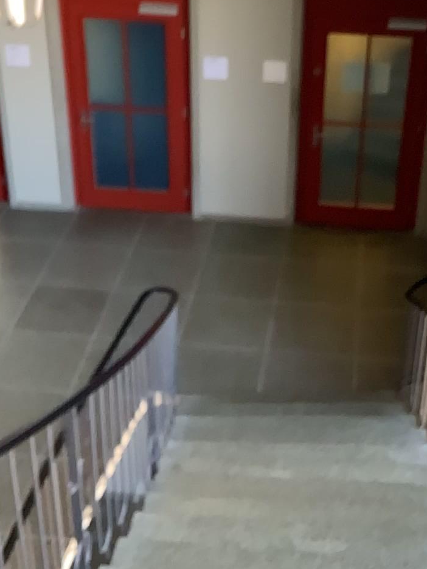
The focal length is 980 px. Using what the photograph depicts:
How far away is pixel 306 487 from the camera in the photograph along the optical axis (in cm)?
500

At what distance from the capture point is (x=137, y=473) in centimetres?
489

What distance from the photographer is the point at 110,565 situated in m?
4.00

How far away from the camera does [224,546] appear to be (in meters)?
4.24
